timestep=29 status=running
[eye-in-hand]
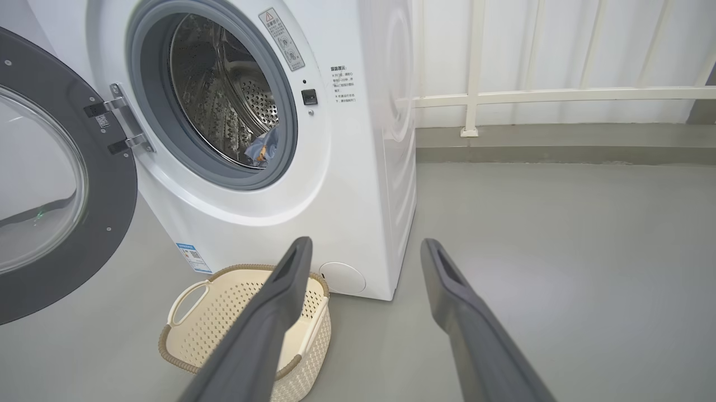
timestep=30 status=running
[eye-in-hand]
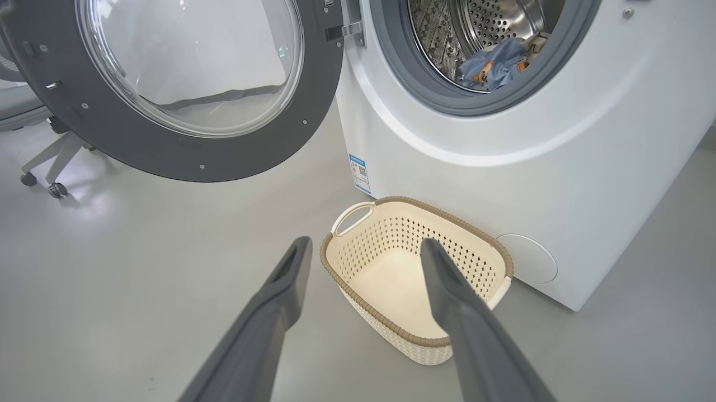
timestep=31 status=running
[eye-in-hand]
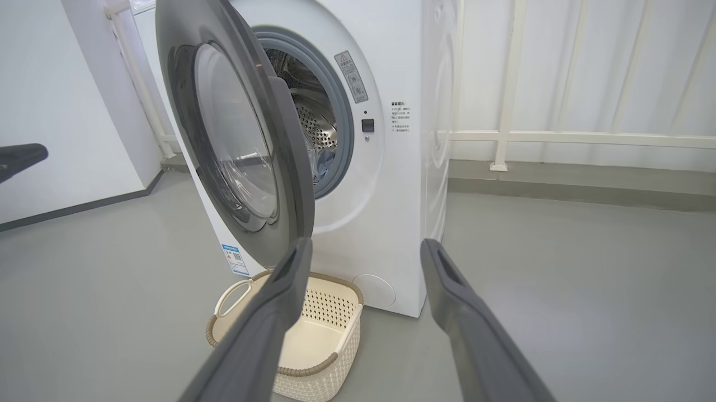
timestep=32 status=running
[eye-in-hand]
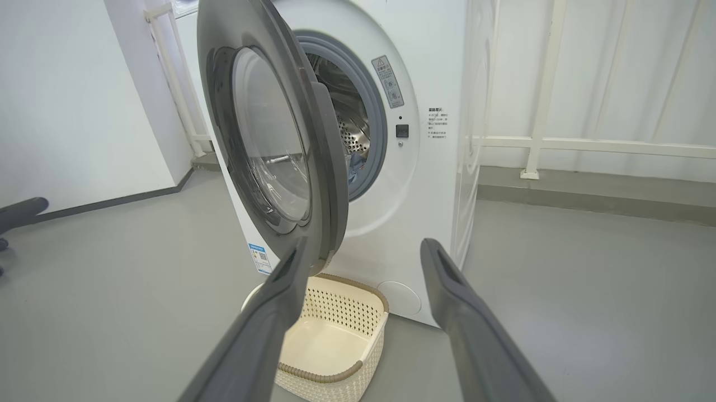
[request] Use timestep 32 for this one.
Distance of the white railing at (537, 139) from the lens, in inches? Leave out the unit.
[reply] 40.4
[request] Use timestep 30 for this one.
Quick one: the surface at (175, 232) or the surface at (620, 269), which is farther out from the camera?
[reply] surface at (175, 232)
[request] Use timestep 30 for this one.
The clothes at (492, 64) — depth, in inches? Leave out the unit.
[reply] 17.4
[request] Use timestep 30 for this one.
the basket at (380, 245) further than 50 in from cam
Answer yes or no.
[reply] no
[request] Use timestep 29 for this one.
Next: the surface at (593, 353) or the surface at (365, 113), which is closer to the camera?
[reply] surface at (365, 113)
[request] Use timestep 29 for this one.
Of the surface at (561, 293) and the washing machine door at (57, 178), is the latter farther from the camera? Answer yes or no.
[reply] no
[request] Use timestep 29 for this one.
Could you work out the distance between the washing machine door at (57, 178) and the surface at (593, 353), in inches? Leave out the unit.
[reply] 36.7
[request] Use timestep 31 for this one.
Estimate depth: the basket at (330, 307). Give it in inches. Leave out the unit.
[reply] 24.7
